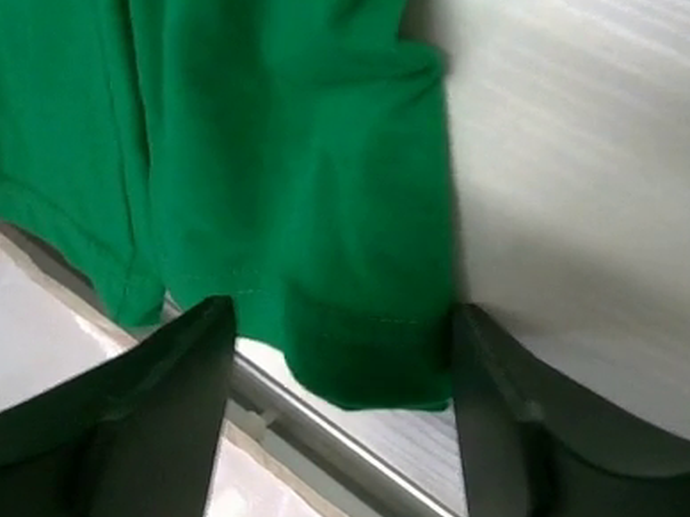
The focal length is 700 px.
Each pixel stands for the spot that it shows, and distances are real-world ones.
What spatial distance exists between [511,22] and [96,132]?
0.128 meters

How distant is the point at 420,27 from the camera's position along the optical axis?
12.3 centimetres

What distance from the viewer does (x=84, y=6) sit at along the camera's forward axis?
0.570ft

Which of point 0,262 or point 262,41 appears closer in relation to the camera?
point 262,41

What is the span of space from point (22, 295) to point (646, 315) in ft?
0.887

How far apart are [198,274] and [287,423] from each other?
0.222 feet

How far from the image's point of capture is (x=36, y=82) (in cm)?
20.2

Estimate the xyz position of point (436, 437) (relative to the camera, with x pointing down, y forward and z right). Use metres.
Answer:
(0.045, 0.177, 0.023)

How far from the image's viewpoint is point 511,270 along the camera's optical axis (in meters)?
0.136

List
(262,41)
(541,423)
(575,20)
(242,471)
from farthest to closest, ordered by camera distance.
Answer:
(242,471) > (262,41) > (575,20) > (541,423)

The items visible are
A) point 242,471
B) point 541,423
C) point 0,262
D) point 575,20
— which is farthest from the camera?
point 0,262

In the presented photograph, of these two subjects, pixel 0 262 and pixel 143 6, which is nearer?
pixel 143 6

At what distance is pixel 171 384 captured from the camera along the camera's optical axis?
4.28 inches

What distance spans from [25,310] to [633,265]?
0.275m

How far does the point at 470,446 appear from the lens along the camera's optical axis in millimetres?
129

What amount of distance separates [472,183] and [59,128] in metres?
0.133

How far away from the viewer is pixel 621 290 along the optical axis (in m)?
0.123

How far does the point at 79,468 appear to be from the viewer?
76 mm

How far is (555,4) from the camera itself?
0.106m

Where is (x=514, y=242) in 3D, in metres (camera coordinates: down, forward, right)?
(-0.003, 0.133, 0.033)

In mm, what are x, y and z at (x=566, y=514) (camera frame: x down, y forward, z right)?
(25, 67, 22)

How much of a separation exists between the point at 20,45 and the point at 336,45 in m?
0.118

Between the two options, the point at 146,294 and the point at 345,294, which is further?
the point at 146,294
